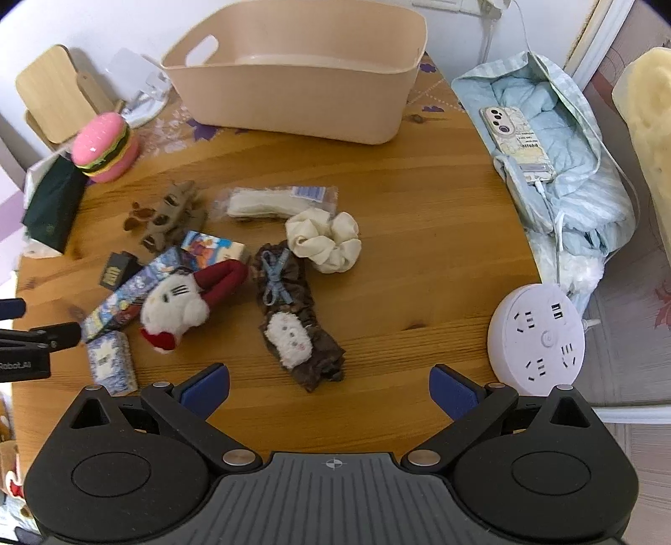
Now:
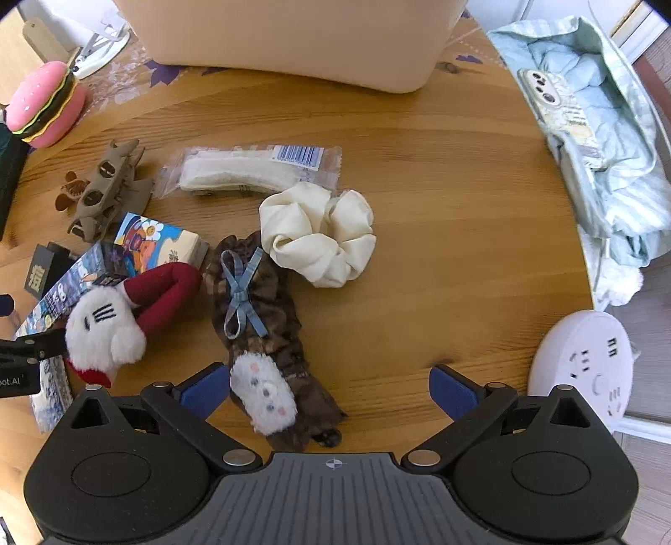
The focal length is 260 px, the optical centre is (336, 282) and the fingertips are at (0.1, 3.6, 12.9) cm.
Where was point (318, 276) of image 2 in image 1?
[323, 261]
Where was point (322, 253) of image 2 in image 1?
[325, 247]
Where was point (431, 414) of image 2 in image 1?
[412, 366]
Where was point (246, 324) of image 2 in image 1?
[278, 296]
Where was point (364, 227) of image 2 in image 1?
[352, 233]
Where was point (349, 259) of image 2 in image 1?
[343, 253]
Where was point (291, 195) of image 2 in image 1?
[305, 215]
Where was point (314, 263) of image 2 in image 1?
[320, 252]
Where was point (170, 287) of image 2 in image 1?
[226, 275]
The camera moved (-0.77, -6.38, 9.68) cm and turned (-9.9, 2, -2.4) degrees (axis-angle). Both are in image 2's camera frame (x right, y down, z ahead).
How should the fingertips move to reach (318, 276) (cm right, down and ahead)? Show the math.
In image 1: (323, 261)
Lens distortion: small
With the camera's turn undone = (323, 261) rotated by (9.9, -2, 2.4) degrees = (315, 214)
Shift in y = 214 - 276 = -62 px
Pixels from centre = 214 - 282 = -68 px
Depth = (focal length · move down - pixels from centre · move ahead) / shift = (260 · (-6.38) - (-68) · 9.68) / (-62) = (-1658.8 - (-658.24)) / (-62) = -1000.56 / (-62) = 16.1 cm
Right of the camera = (x - centre x) · depth / focal length = (318 - 336) · 16.1 / 260 = -1.1 cm
Down from the camera = (y - centre y) · depth / focal length = (276 - 282) · 16.1 / 260 = -0.4 cm
From the fingertips = (right, down, depth) - fingertips = (-1.1, -0.4, 16.1) - (0.1, 3.6, 12.9) = (-1.2, -4.0, 3.2) cm
Between the fingers? no
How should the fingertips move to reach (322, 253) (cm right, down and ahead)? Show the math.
In image 1: (325, 247)
Lens distortion: small
With the camera's turn undone = (325, 247) rotated by (9.9, -2, 2.4) degrees = (318, 199)
Shift in y = 199 - 253 = -54 px
Pixels from centre = 199 - 282 = -83 px
Depth = (focal length · move down - pixels from centre · move ahead) / shift = (260 · (-6.38) - (-83) · 9.68) / (-54) = (-1658.8 - (-803.44)) / (-54) = -855.36 / (-54) = 15.8 cm
Right of the camera = (x - centre x) · depth / focal length = (322 - 336) · 15.8 / 260 = -0.9 cm
Down from the camera = (y - centre y) · depth / focal length = (253 - 282) · 15.8 / 260 = -1.8 cm
From the fingertips = (right, down, depth) - fingertips = (-0.9, -1.8, 15.8) - (0.1, 3.6, 12.9) = (-1.0, -5.4, 2.9) cm
Between the fingers? no
